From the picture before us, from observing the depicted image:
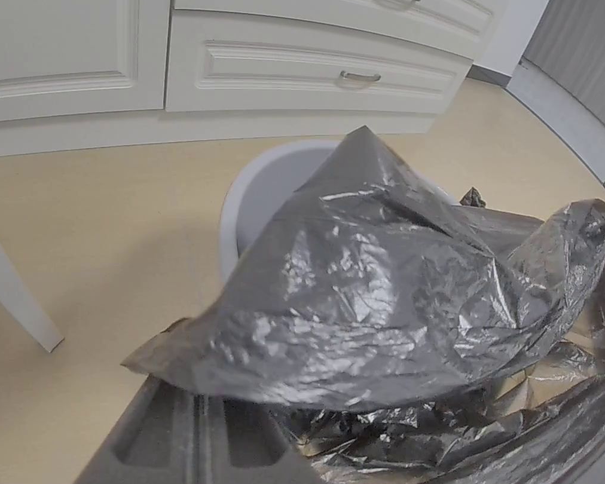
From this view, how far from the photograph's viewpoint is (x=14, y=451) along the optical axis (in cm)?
19.9

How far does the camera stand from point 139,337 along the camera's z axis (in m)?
0.330

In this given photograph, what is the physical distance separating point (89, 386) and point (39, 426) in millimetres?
72

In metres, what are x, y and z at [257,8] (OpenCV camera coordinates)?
(-0.045, -0.347, 0.384)

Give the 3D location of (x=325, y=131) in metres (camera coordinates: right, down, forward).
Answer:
(0.062, -0.254, 0.716)

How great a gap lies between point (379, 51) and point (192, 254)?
53.6 centimetres

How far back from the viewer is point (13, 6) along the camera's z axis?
0.653ft

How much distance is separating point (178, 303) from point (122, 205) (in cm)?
18.4

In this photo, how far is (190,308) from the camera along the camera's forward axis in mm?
381

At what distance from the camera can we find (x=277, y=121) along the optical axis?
0.618 metres

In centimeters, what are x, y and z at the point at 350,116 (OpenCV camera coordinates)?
(12.3, -28.6, 71.2)

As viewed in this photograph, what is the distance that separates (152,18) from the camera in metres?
0.324

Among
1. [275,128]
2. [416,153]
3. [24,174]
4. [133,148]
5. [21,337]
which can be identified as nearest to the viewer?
[21,337]

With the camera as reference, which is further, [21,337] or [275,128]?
[275,128]

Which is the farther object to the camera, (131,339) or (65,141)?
(65,141)

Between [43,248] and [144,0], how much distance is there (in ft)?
1.248

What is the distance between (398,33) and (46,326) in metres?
0.745

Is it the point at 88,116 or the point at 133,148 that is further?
the point at 133,148

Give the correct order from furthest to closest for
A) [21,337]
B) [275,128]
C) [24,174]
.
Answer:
[275,128]
[24,174]
[21,337]

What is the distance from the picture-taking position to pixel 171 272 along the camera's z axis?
394 mm

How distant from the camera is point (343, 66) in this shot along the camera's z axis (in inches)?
22.40

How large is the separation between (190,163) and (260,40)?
9.83 inches

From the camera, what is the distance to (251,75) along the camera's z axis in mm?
490
